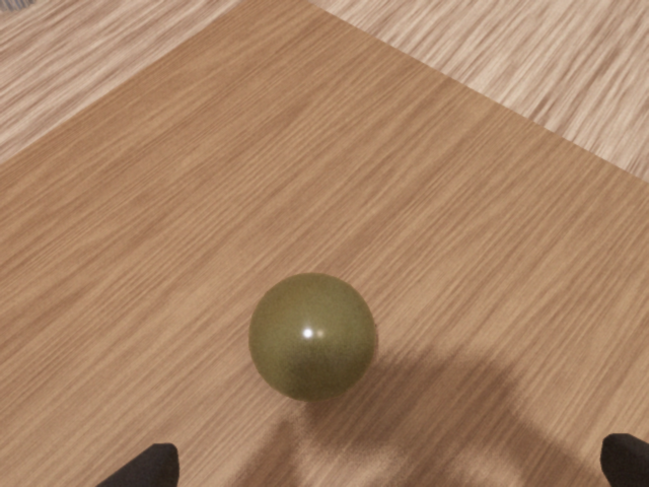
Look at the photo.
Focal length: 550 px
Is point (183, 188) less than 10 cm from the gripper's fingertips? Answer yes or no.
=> no
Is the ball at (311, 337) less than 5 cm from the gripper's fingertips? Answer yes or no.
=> no
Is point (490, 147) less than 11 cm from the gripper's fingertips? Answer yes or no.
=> no
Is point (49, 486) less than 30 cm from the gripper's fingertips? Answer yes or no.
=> yes
